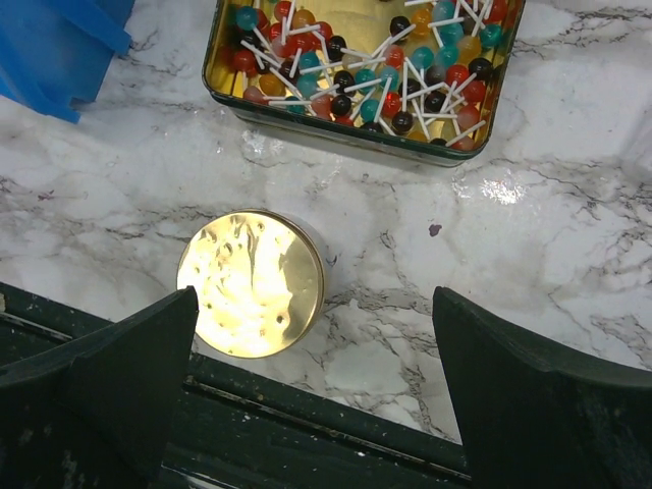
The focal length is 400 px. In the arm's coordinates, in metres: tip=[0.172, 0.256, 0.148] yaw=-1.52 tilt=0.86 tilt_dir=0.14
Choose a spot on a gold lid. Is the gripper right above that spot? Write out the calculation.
Gold lid: pixel (252, 265)
Where the gripper would land: (343, 272)
Gap right in the picture ≈ -0.044 m
Gap up in the picture ≈ 0.009 m
Picture right, in the arm's axes = (cos(yaw), sin(yaw)) = (cos(-1.52), sin(-1.52)) = (0.051, -0.999)
Picture up, in the arm's axes = (-sin(yaw), cos(yaw)) = (0.999, 0.051)
Move = gap right * picture right + gap up * picture up = -0.044 * (0.051, -0.999) + 0.009 * (0.999, 0.051) = (0.007, 0.044) m
New position = tip + move = (0.172, 0.256) + (0.007, 0.044) = (0.179, 0.300) m
Length of the move = sqrt(0.007^2 + 0.044^2) = 0.045 m
Lined up (within 0.02 m)? 0.045 >= 0.02, so no
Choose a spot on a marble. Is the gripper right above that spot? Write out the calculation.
Marble: pixel (535, 229)
Where the gripper would land: (343, 272)
Gap right in the picture ≈ 0.132 m
Gap up in the picture ≈ 0.027 m
Picture right, in the arm's axes = (cos(yaw), sin(yaw)) = (cos(-1.52), sin(-1.52)) = (0.051, -0.999)
Picture up, in the arm's axes = (-sin(yaw), cos(yaw)) = (0.999, 0.051)
Move = gap right * picture right + gap up * picture up = 0.132 * (0.051, -0.999) + 0.027 * (0.999, 0.051) = (0.034, -0.130) m
New position = tip + move = (0.172, 0.256) + (0.034, -0.130) = (0.206, 0.126) m
Length of the move = sqrt(0.034^2 + (-0.130)^2) = 0.134 m
Lined up (within 0.02 m)? 0.134 >= 0.02, so no
